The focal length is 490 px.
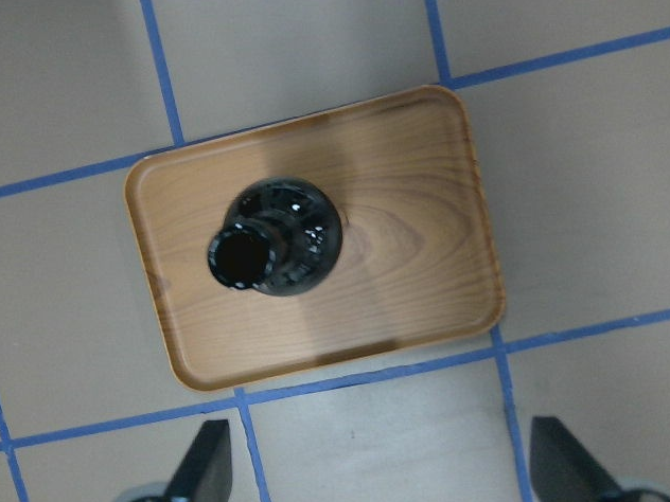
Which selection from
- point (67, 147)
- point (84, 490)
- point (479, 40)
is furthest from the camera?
point (84, 490)

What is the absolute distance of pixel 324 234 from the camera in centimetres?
29.9

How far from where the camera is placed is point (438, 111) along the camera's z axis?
1.400ft

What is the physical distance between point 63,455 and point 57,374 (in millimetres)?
83

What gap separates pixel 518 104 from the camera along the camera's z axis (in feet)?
1.396

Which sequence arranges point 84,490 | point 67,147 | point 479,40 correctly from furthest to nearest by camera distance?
point 84,490, point 67,147, point 479,40

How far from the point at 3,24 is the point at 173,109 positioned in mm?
174

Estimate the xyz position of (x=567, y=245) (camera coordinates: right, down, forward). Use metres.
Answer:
(0.207, -0.005, 0.434)

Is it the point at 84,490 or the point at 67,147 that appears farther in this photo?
the point at 84,490

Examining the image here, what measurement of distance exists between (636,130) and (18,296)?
0.583 meters

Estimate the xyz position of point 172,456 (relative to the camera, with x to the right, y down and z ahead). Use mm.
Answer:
(-157, 199, 474)

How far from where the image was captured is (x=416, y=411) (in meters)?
0.455

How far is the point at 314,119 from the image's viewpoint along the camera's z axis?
434mm

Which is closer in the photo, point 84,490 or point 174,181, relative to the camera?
point 174,181

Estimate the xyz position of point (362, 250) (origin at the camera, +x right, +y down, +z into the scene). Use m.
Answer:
(0.024, 0.000, 0.442)

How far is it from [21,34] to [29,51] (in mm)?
16

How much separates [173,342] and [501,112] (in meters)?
0.363

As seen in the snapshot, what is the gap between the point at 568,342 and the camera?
1.450 ft

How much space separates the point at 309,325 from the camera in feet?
1.480

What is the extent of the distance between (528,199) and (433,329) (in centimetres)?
14.4

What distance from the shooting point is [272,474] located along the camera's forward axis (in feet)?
1.540

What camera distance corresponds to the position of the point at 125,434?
1.560ft

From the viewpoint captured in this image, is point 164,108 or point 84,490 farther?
point 84,490
